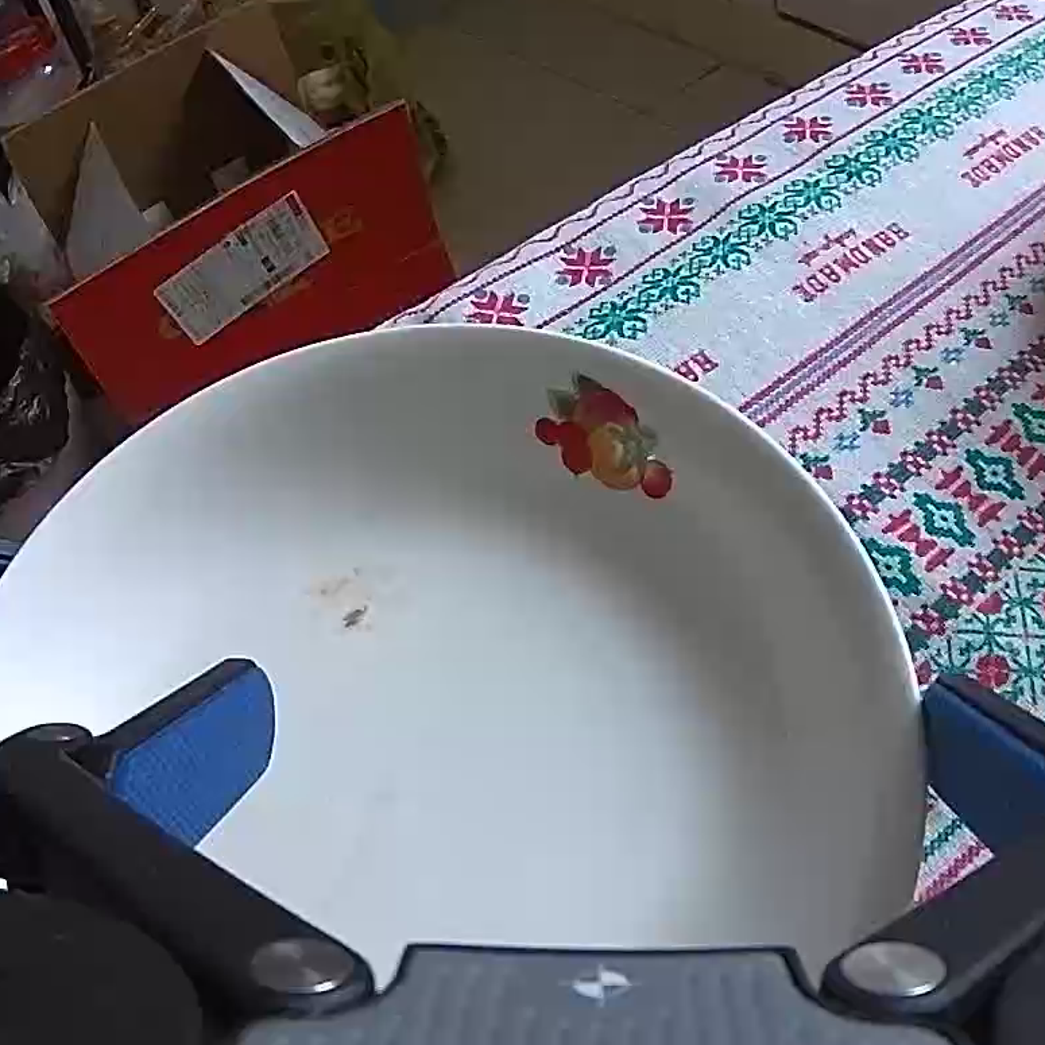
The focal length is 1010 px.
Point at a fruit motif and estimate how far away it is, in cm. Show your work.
Location: (592, 422)
Edge pixels: (552, 390), (660, 498)
Apparent size = sqrt((660 - 552)^2 + (498 - 390)^2) = 153 px
Real size: about 2.9 cm
Depth = focal length * real size / apparent size = 1010 * 2.9 / 153 = 19.1 cm
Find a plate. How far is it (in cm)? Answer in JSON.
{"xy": [584, 665], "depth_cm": 17.7}
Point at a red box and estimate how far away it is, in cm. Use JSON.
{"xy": [173, 117], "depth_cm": 89.7}
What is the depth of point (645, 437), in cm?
18.3
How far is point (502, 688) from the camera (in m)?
0.177
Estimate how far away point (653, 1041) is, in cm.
5.0
